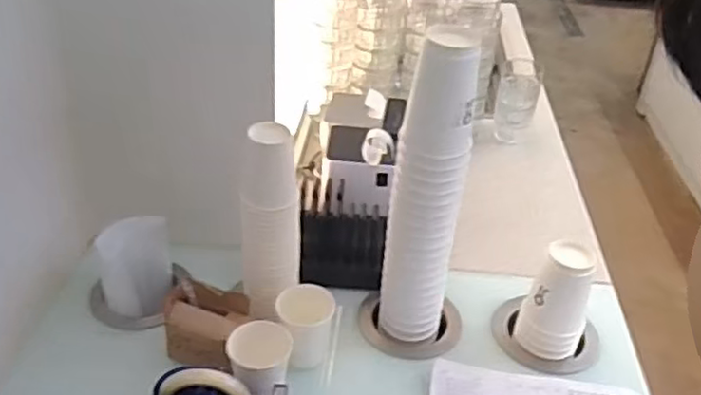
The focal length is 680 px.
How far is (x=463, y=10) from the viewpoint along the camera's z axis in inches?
49.95

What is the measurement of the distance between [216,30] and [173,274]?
0.375 metres

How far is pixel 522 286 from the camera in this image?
967 millimetres

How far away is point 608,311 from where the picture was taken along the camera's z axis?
983mm

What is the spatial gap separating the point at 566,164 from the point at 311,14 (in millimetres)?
597

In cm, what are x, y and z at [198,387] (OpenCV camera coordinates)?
(-16.5, 20.8, 73.9)

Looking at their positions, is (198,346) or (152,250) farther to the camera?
(152,250)

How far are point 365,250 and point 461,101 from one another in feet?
1.107

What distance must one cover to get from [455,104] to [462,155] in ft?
0.238

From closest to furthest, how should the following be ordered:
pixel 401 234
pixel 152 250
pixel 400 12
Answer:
1. pixel 401 234
2. pixel 152 250
3. pixel 400 12

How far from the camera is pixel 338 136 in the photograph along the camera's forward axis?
1.124 m

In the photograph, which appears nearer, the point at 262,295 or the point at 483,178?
the point at 262,295

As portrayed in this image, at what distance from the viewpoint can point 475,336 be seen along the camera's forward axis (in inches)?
38.11

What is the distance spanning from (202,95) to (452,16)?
49.6cm

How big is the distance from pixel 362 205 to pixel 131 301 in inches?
13.87

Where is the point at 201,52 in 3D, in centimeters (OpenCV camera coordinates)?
(-22.8, -22.3, 104.0)

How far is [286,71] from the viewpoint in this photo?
4.337 feet

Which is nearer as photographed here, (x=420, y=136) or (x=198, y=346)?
(x=420, y=136)

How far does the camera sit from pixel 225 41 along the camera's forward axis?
104.6 cm

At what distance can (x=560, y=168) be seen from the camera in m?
1.263

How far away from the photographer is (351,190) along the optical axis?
40.86 inches

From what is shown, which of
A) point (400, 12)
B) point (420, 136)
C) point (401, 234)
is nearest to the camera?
point (420, 136)

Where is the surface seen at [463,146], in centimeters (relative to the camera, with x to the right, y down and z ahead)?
(13.0, -5.9, 78.1)
